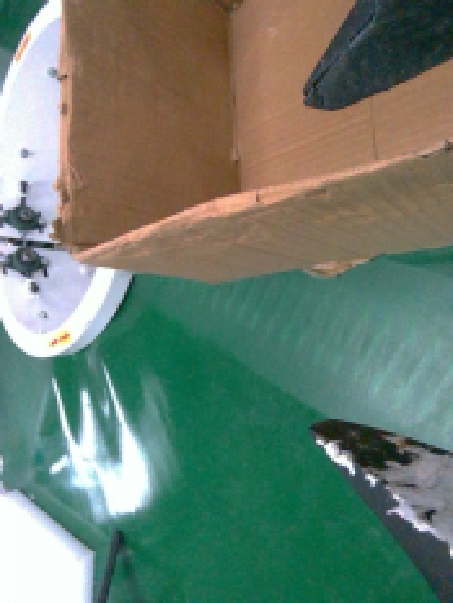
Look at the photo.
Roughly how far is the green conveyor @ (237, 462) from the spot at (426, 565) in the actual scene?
0.381 m
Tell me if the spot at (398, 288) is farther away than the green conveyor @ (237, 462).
No
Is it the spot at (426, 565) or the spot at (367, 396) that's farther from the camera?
The spot at (367, 396)
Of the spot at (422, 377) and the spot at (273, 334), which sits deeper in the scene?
The spot at (273, 334)
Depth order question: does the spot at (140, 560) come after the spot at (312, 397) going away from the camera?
Yes
